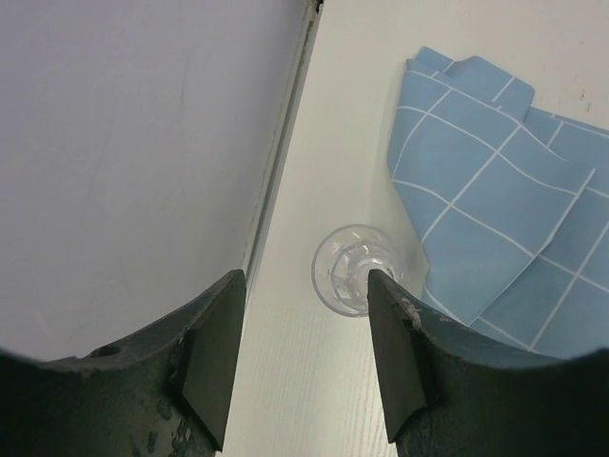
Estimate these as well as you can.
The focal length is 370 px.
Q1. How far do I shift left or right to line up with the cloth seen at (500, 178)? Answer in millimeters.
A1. Right 189 mm.

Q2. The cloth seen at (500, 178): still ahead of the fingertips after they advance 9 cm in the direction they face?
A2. Yes.

